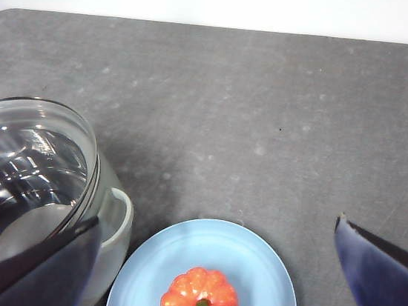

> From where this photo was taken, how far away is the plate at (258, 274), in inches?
15.0 inches
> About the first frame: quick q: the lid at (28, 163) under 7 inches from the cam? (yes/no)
no
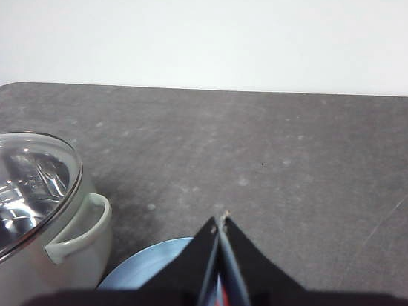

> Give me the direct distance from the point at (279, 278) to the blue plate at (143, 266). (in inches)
13.3 inches
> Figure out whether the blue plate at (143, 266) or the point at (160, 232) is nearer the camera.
the blue plate at (143, 266)
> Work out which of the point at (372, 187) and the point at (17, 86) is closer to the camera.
the point at (372, 187)
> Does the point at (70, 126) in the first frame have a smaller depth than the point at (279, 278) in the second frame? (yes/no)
no
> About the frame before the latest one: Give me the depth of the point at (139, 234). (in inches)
17.1 inches
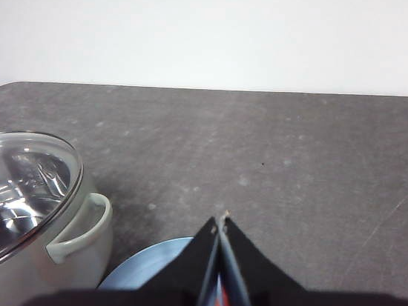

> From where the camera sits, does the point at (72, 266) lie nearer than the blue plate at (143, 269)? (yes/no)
yes
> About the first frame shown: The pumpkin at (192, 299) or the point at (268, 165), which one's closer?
the pumpkin at (192, 299)
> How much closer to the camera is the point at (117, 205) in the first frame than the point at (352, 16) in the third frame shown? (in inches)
12.5 inches
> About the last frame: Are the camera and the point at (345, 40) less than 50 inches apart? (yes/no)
yes
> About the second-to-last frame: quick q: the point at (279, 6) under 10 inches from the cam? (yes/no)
no
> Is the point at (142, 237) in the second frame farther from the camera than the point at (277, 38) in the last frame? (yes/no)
no
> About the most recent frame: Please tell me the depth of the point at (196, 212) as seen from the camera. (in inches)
18.8 inches
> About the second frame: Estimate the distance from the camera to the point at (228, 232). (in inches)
4.4 inches
